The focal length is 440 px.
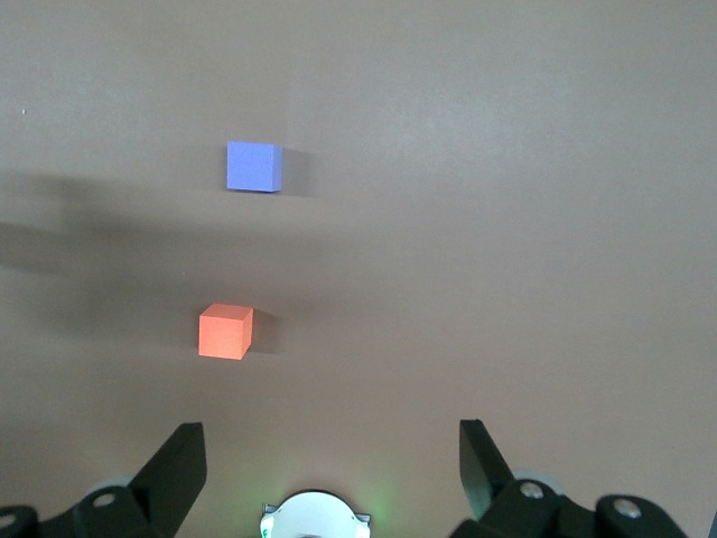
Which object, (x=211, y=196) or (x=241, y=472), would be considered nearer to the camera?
(x=211, y=196)

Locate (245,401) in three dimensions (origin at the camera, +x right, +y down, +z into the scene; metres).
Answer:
(-0.188, 0.214, 0.706)

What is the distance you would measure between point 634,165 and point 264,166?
0.509m

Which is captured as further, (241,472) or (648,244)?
(241,472)

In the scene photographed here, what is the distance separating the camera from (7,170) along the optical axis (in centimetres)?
62.8

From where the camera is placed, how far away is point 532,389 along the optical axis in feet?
2.252

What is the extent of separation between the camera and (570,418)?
27.44 inches

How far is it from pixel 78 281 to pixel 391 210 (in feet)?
1.619

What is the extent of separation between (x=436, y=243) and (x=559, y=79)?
0.903 feet

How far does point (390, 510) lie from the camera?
0.748m

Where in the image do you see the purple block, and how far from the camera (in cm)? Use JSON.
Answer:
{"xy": [254, 167], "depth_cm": 56.0}

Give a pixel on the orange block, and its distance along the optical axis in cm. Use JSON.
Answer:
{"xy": [225, 332], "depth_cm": 61.3}

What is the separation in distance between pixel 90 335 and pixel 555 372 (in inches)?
29.13

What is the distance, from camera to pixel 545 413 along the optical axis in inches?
27.40

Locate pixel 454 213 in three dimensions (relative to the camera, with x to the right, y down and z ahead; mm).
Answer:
(134, -82, 625)

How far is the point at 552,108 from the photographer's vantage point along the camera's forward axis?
588 mm

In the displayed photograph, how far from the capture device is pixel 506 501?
4.01 inches

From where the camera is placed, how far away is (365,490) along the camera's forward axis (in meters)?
0.740

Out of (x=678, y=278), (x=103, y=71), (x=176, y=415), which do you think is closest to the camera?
(x=103, y=71)
